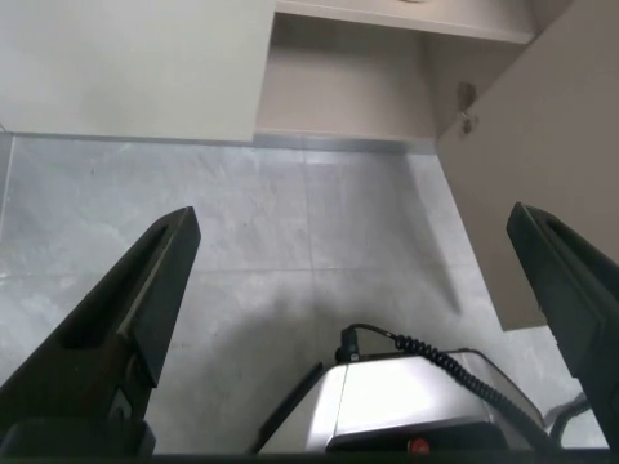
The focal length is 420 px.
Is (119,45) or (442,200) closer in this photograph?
(119,45)

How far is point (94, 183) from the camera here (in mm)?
779

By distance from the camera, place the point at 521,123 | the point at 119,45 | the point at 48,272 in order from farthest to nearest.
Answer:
the point at 48,272, the point at 521,123, the point at 119,45

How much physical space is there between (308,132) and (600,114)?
44.5 centimetres

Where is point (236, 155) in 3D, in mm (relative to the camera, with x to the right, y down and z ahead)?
(-147, -155, 862)

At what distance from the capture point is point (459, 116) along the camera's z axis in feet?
2.468

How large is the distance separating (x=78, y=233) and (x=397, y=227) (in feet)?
1.996

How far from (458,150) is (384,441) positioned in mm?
518

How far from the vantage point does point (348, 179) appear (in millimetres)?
899

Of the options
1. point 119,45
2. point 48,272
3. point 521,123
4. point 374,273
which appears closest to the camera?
point 119,45

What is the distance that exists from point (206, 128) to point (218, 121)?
27 mm

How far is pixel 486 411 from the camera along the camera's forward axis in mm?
565

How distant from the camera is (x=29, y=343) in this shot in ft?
2.203

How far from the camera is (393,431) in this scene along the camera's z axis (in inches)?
20.97

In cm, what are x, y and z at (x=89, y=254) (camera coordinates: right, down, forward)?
(-38.1, 4.0, 73.9)

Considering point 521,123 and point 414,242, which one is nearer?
point 521,123

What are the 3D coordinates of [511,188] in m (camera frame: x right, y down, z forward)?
(0.326, -0.070, 0.668)

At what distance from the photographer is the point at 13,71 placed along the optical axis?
54.5 cm

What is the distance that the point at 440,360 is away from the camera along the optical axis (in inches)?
22.11

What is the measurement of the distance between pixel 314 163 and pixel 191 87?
1.120 feet

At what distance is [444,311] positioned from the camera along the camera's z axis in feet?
2.797

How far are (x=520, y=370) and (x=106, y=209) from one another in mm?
871
